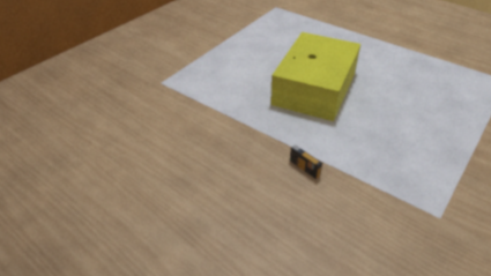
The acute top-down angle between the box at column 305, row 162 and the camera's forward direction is 43 deg.
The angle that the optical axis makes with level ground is 43 deg.
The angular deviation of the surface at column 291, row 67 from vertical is 90 deg.
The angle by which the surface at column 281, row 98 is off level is 90 deg.
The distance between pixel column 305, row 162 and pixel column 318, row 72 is 7.5 inches.
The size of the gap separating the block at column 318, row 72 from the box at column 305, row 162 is 4.6 inches.
